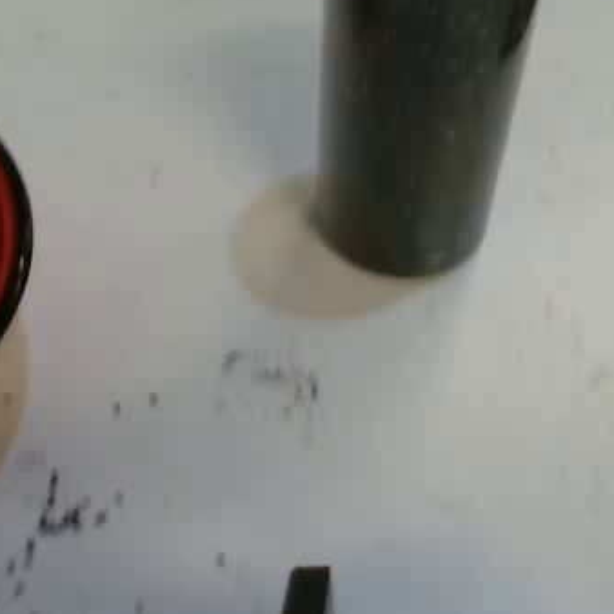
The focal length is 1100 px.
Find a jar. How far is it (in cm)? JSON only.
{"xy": [422, 135], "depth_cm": 33.5}
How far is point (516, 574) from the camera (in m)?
0.339
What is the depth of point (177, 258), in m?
0.396
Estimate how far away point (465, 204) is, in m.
0.369
